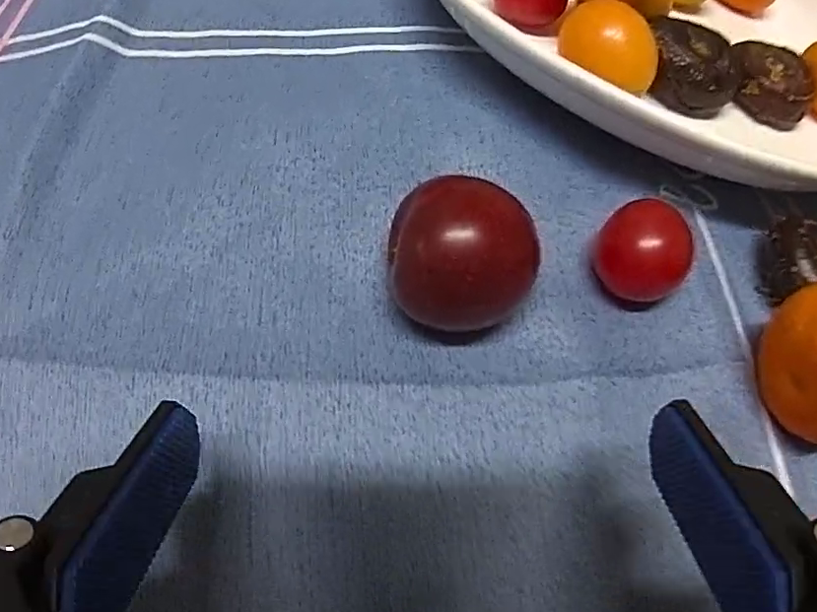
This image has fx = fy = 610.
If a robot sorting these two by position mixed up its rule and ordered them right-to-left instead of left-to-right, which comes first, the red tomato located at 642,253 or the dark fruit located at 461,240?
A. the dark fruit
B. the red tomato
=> B
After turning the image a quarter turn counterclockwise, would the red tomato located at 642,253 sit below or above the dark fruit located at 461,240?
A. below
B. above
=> B
